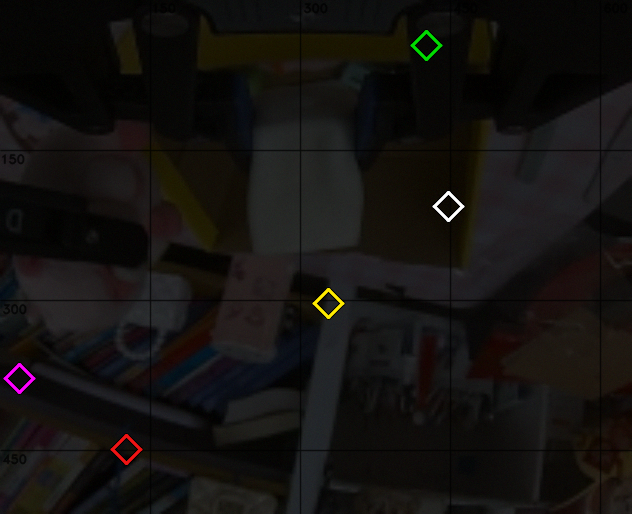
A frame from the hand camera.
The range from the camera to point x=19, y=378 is 73.7 centimetres.
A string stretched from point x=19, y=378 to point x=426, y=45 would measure 92.0 centimetres.
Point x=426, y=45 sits 6.7 centimetres from the camera.
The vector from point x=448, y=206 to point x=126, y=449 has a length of 53.6 centimetres.
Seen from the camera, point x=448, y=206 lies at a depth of 40.6 centimetres.
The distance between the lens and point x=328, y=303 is 71.4 centimetres.
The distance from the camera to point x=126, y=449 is 59.4 centimetres.
